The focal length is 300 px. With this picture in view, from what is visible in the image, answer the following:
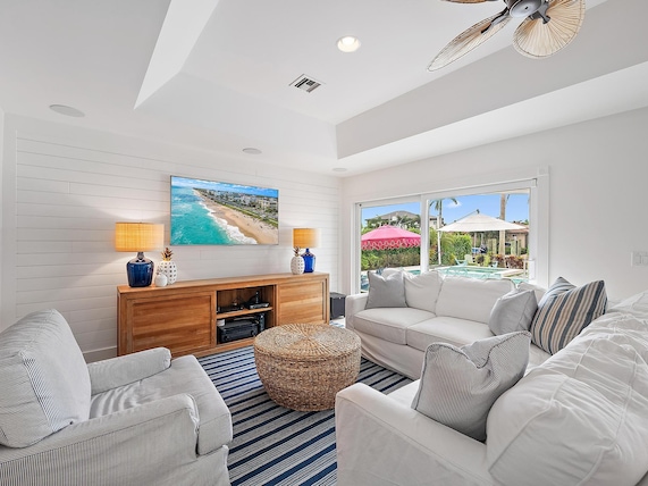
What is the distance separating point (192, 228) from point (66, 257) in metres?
1.17

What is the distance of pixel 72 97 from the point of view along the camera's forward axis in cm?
233

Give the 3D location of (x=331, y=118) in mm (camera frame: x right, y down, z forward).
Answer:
(94, -1446, 3509)

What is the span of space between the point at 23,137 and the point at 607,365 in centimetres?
422

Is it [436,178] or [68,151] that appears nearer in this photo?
[68,151]

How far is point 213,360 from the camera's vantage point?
10.2 ft

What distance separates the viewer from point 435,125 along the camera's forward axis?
278 centimetres

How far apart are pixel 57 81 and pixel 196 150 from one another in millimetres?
1575

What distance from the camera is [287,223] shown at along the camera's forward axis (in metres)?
4.41

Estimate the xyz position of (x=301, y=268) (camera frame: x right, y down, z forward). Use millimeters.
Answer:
(-307, 347, 4101)

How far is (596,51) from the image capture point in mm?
1906

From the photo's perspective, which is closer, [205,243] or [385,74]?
[385,74]

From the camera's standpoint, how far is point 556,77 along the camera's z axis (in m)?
2.08

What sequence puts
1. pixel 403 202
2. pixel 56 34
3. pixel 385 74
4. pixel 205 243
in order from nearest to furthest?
pixel 56 34
pixel 385 74
pixel 205 243
pixel 403 202

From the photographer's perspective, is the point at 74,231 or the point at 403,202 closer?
the point at 74,231

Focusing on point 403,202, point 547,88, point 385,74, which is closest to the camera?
point 547,88

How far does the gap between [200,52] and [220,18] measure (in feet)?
1.42

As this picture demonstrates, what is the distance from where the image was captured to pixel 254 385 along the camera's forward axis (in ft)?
8.42

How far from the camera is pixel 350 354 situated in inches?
83.7

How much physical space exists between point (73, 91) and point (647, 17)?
377 cm

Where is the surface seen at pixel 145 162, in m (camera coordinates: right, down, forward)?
(-1.96, -0.88, 3.33)

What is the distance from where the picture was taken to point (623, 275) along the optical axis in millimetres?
2474

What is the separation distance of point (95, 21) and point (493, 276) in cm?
392
